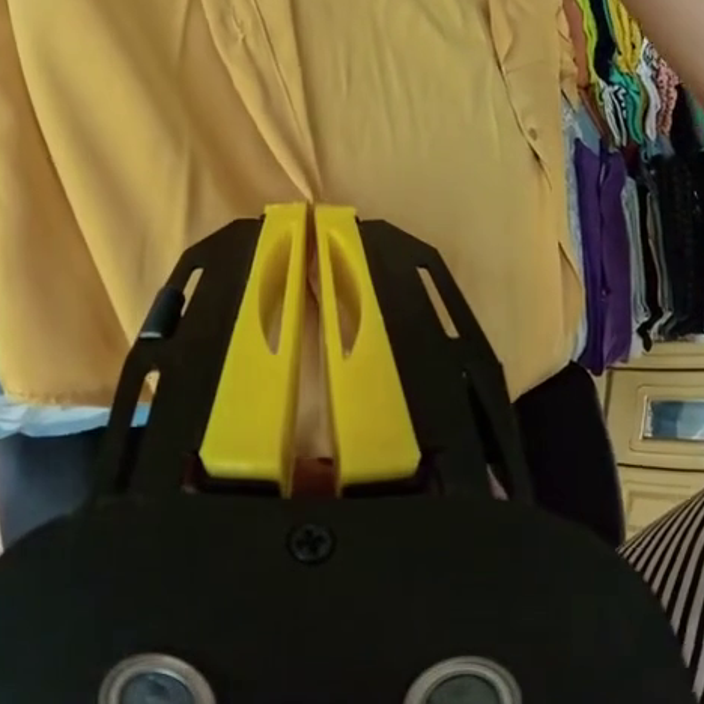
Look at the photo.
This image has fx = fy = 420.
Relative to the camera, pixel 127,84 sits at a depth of 5.9 inches.
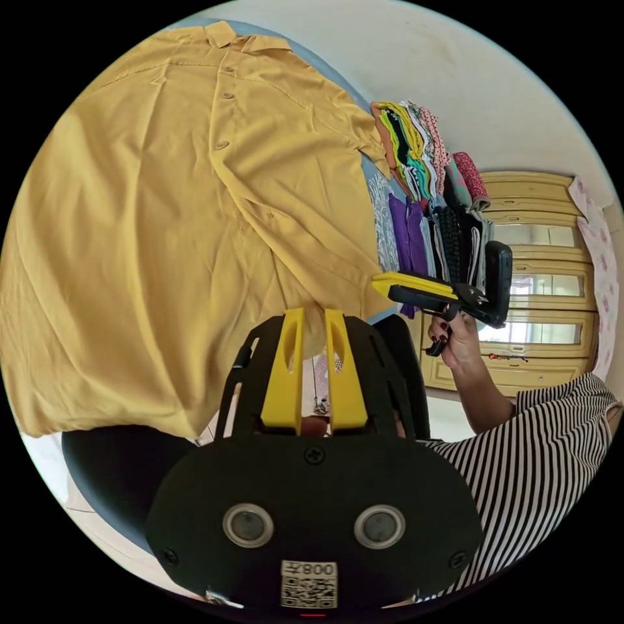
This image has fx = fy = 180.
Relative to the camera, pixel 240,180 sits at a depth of 7.7 inches.
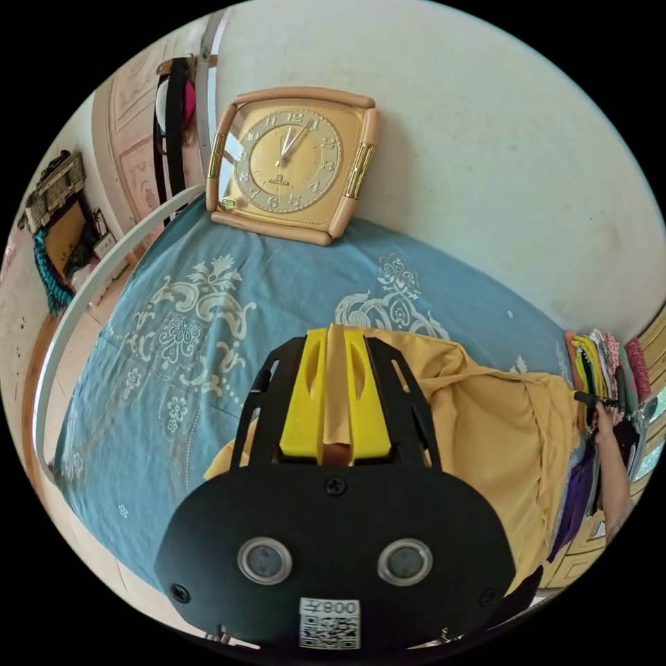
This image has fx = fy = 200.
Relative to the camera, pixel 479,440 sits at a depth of 13.0 inches.
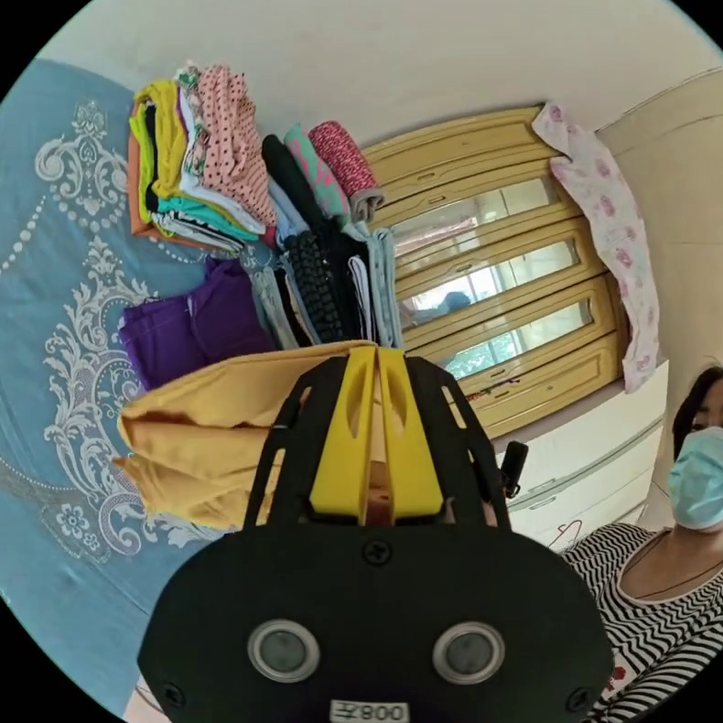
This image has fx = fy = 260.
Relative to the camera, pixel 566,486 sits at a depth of 72.6 inches.
